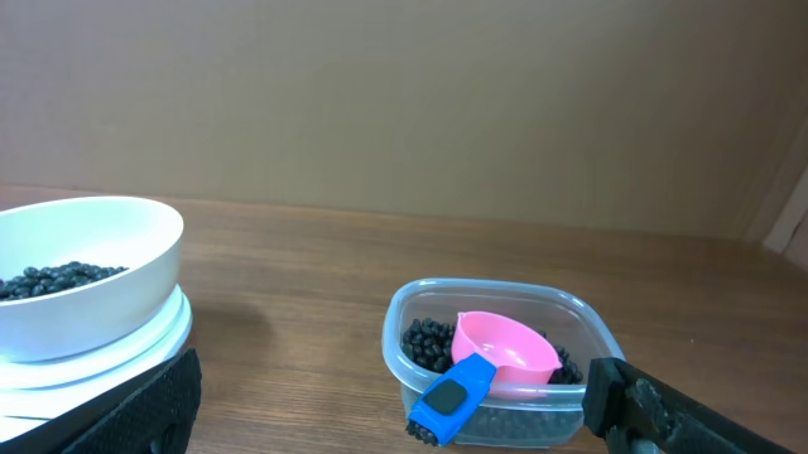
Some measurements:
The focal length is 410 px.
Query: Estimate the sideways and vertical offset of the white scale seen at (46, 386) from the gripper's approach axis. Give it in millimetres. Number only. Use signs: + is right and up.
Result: [-235, -137]
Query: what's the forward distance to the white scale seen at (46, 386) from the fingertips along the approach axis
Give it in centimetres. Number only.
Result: 12.7
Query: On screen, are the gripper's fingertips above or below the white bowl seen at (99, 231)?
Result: below
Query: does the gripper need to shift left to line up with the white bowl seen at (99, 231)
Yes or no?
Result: yes
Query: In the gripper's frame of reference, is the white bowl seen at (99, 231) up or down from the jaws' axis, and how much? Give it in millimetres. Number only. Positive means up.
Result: -87
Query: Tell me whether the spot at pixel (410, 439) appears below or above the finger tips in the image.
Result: below
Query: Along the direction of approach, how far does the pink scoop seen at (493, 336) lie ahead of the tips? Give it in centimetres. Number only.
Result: 18.0
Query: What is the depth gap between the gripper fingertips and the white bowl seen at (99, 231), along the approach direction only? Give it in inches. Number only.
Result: 10.3
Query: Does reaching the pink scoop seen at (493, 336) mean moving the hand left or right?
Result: right
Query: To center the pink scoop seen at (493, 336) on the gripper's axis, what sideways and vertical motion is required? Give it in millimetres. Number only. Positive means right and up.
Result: [70, -136]
